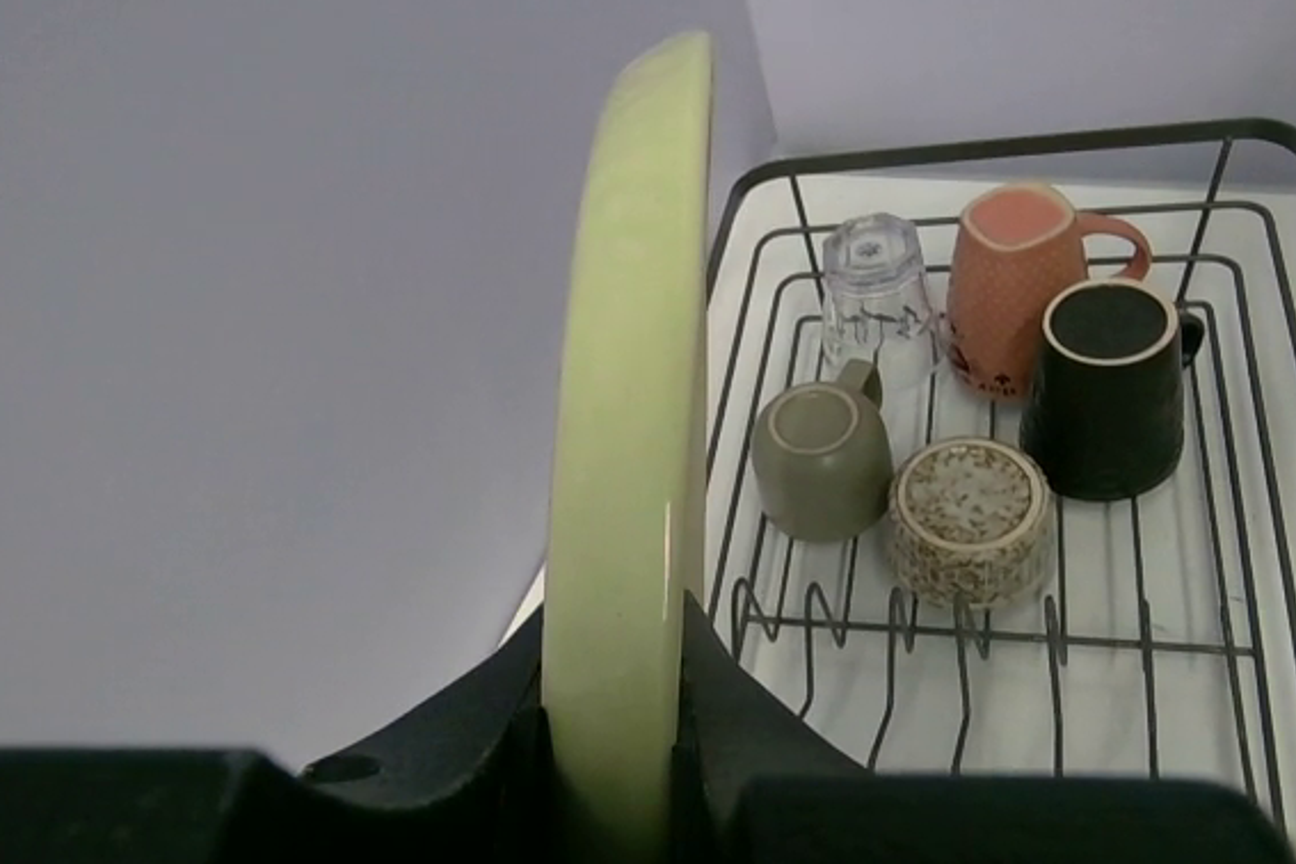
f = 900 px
Query: 200 mm wide hole, the speckled brown cup located at [970, 538] pass or not
A) No
B) Yes
Result: B)
Query: What length does the dark cup located at [1102, 426] have?
A) 25 mm
B) 94 mm
C) 49 mm
D) 13 mm
Result: B)
Query: Distance of the dark cup located at [1102, 426] from the lens?
A) 54 mm
B) 192 mm
C) 102 mm
D) 364 mm
Result: D)
Query: Does the dark cup located at [1102, 426] have a width larger than 30 mm?
A) Yes
B) No
Result: A)
